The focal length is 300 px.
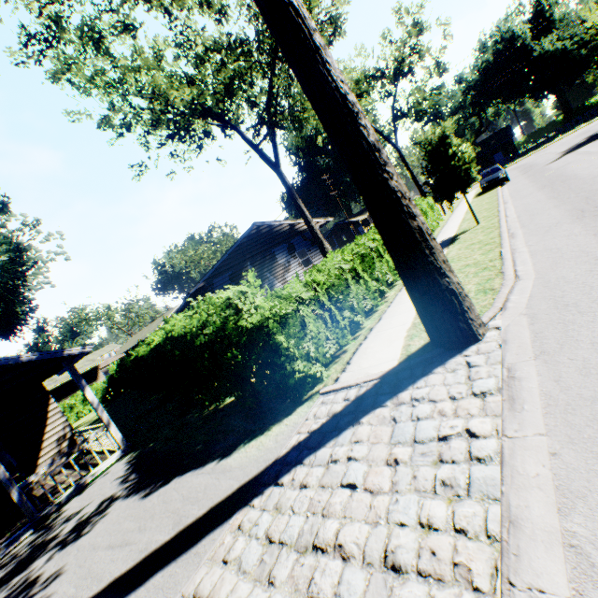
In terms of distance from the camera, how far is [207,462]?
614 centimetres

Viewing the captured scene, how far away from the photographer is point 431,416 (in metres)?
3.85

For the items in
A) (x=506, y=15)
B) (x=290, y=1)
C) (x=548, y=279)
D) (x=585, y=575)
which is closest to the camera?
(x=585, y=575)

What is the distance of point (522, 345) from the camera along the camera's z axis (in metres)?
4.23

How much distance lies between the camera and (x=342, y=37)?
16.7 metres

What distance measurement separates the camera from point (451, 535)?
96.4 inches

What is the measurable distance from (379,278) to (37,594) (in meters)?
10.7

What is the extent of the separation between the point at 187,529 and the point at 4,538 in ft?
26.0

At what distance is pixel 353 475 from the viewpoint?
11.8 ft

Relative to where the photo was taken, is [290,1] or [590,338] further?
[290,1]

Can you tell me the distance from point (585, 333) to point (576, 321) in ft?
1.15

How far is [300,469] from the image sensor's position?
4277 millimetres

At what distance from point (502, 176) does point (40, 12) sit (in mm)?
27588

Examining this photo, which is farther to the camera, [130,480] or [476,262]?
[476,262]

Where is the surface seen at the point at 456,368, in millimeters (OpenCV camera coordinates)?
(2372, 1049, 4504)

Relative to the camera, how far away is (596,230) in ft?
21.5

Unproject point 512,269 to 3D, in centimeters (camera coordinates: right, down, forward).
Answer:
(495, -68, 693)

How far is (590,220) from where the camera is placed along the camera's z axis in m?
7.23

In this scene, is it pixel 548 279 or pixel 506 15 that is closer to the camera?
pixel 548 279

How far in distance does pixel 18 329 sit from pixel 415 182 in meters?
37.0

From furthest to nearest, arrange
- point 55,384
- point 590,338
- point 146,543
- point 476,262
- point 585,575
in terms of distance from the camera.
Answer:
1. point 55,384
2. point 476,262
3. point 146,543
4. point 590,338
5. point 585,575

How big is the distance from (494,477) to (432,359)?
252 cm

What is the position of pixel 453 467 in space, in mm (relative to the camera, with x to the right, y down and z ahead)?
(1556, 1697, 3008)
